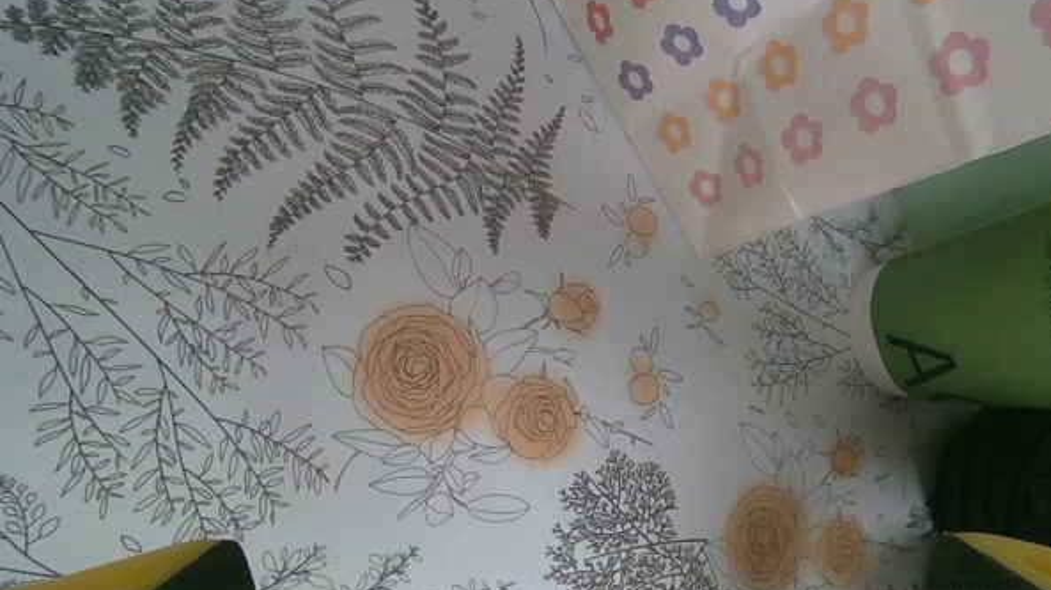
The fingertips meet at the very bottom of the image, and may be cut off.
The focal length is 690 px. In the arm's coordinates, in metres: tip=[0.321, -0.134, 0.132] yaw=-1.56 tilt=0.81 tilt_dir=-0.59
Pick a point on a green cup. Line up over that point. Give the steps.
Green cup: at (1011, 314)
Going straight down, the gripper lands at: (371, 507)
Offset right in the image: about 0.193 m
Offset up in the image: about 0.058 m
Image right, in the arm's axes = (cos(yaw), sin(yaw)) = (cos(-1.56), sin(-1.56)) = (0.011, -1.000)
Image up, in the arm's axes = (-sin(yaw), cos(yaw)) = (1.000, 0.011)
Move = offset right * image right + offset up * image up = 0.193 * (0.011, -1.000) + 0.058 * (1.000, 0.011) = (0.060, -0.192) m
Target = tip + move = (0.321, -0.134) + (0.060, -0.192) = (0.381, -0.326) m
Length of the move = sqrt(0.060^2 + (-0.192)^2) = 0.201 m
Lined up before the move (within 0.02 m)? 0.201 >= 0.02, so no
